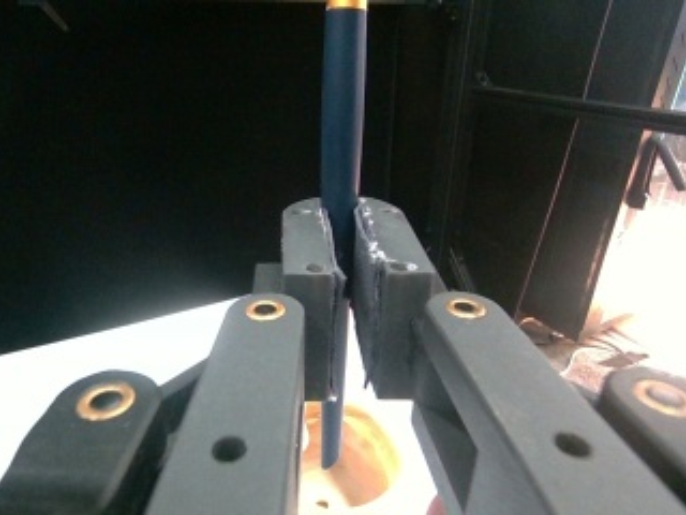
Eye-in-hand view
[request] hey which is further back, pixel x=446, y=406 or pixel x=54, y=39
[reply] Pixel x=54, y=39
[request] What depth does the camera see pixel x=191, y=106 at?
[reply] Around 104.6 cm
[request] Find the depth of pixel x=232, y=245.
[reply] Around 123.1 cm
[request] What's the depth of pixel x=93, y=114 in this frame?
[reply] Around 94.4 cm
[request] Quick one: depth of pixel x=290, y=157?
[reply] Around 123.0 cm
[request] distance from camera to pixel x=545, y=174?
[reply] Around 126.6 cm
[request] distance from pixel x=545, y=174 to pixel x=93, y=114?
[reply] Around 111.0 cm
